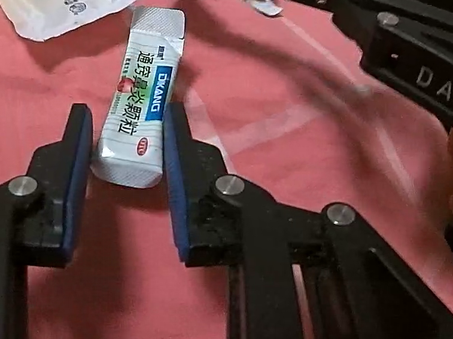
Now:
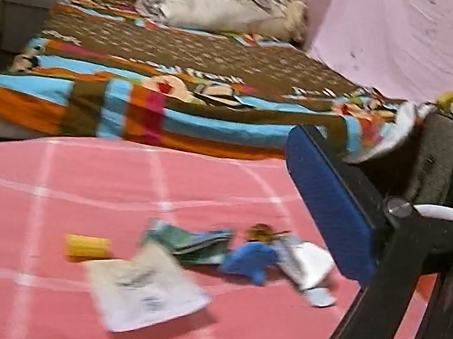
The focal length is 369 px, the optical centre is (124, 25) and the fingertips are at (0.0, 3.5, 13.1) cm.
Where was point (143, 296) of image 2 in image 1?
out of view
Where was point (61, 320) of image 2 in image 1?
out of view
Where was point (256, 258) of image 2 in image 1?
out of view
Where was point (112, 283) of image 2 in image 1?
out of view
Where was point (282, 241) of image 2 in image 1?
out of view
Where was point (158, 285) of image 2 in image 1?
out of view
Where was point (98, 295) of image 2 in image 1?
[8, 8]
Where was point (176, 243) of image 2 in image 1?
out of view
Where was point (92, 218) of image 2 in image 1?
out of view
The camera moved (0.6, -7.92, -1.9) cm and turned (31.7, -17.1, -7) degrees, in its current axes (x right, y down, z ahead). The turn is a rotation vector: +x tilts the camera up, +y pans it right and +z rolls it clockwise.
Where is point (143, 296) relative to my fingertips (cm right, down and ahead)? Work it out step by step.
Match in image 1: out of view, so can't triangulate
Estimated depth: about 17.5 cm
Right of the camera: about 1.1 cm
Down from the camera: about 16.0 cm
From the fingertips = (right, down, depth) - fingertips = (1.1, 16.0, 17.5) - (0.0, 3.5, 13.1) = (1.1, 12.5, 4.4) cm
Between the fingers? no
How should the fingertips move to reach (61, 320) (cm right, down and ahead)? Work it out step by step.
Match in image 1: out of view, so can't triangulate
Estimated depth: about 15.7 cm
Right of the camera: about -3.5 cm
Down from the camera: about 16.7 cm
From the fingertips = (right, down, depth) - fingertips = (-3.5, 16.7, 15.7) - (0.0, 3.5, 13.1) = (-3.5, 13.2, 2.6) cm
Between the fingers? no
